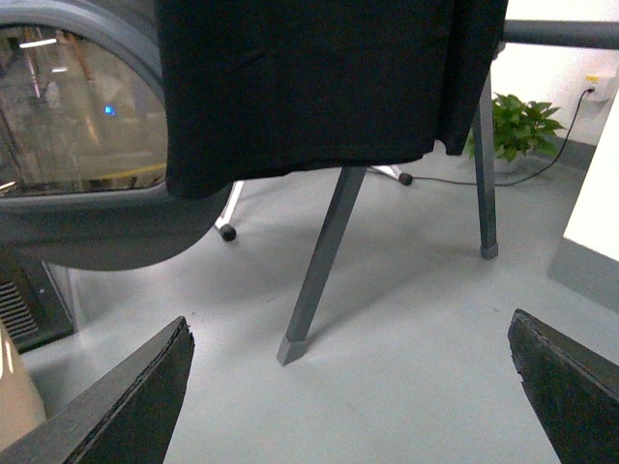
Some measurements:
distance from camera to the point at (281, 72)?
41 centimeters
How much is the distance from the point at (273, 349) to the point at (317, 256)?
28 centimeters
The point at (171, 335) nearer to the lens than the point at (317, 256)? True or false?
true
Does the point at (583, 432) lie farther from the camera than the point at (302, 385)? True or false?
false
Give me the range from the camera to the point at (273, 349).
82 centimeters
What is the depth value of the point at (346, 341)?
84 centimeters
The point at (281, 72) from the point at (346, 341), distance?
60 centimeters
